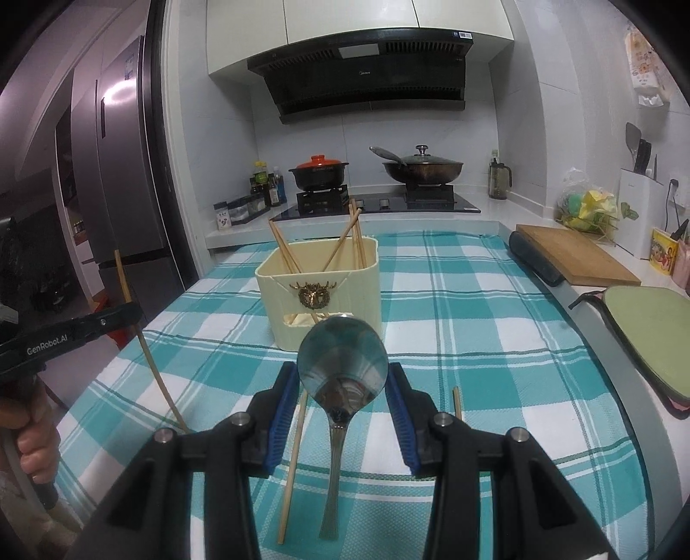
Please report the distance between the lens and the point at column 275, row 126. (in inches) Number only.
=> 45.6
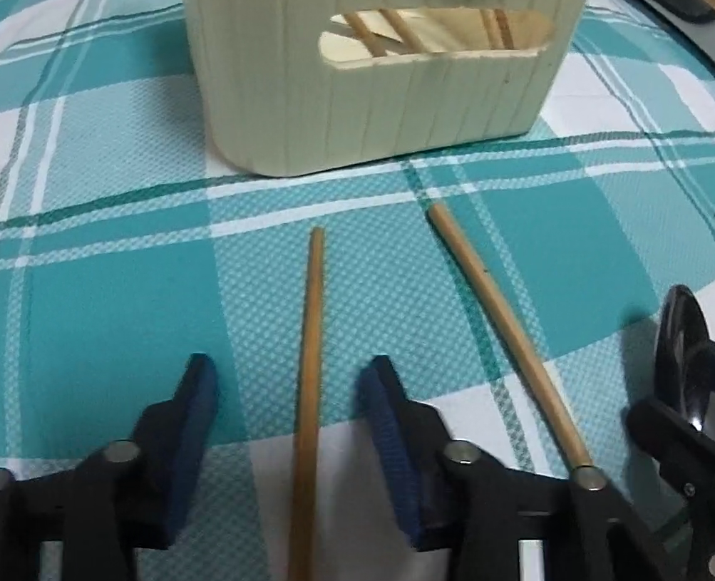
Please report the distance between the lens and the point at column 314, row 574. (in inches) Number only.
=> 3.8
